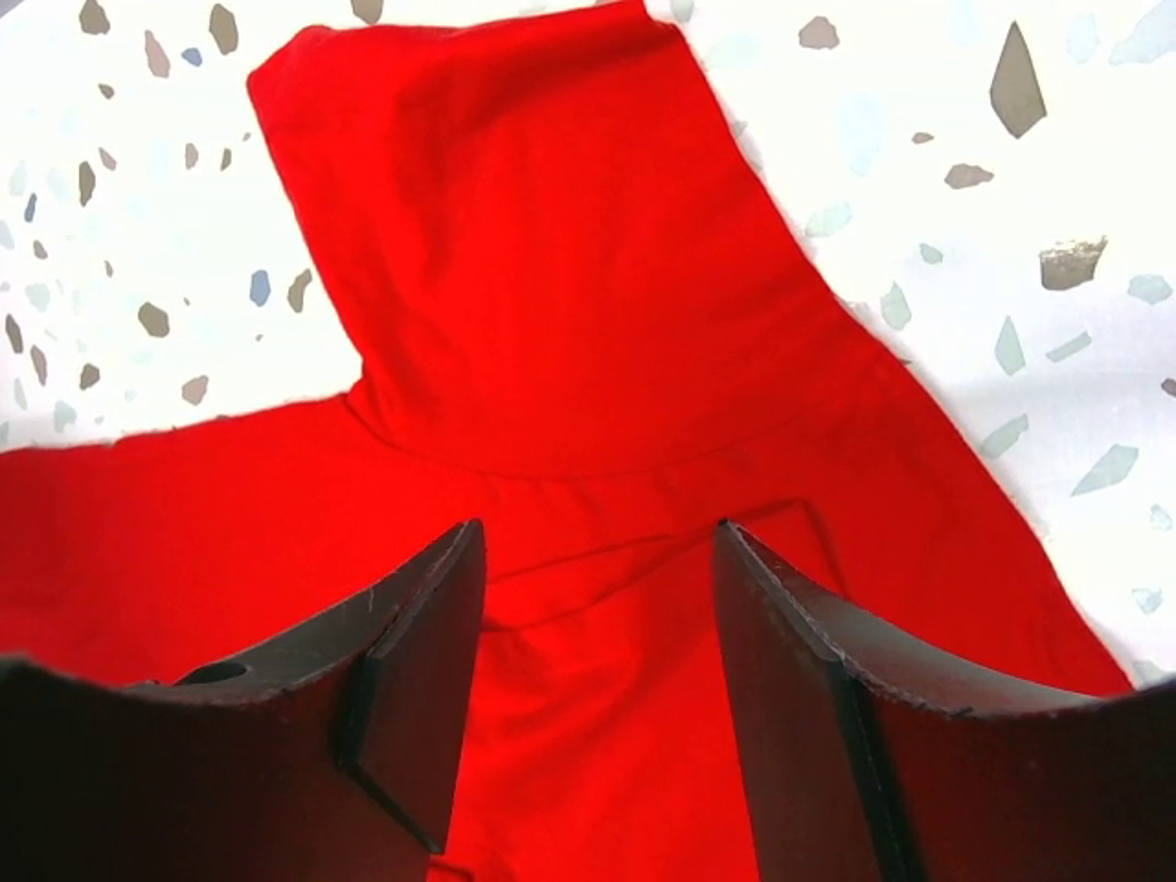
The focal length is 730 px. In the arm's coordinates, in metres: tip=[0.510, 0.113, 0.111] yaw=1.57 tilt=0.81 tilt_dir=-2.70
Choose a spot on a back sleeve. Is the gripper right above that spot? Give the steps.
Back sleeve: pixel (554, 276)
Spot straight below the gripper: (717, 467)
Offset right in the image: about -0.056 m
Offset up in the image: about 0.061 m
Image right, in the arm's axes = (cos(yaw), sin(yaw)) = (cos(1.57), sin(1.57)) = (0.001, 1.000)
Image up, in the arm's axes = (-sin(yaw), cos(yaw)) = (-1.000, 0.001)
Move = offset right * image right + offset up * image up = -0.056 * (0.001, 1.000) + 0.061 * (-1.000, 0.001) = (-0.061, -0.056) m
Goal = tip + move = (0.510, 0.113) + (-0.061, -0.056) = (0.449, 0.057) m
Distance to move = sqrt((-0.061)^2 + (-0.056)^2) = 0.083 m
Lined up (within 0.02 m)? 0.083 >= 0.02, so no
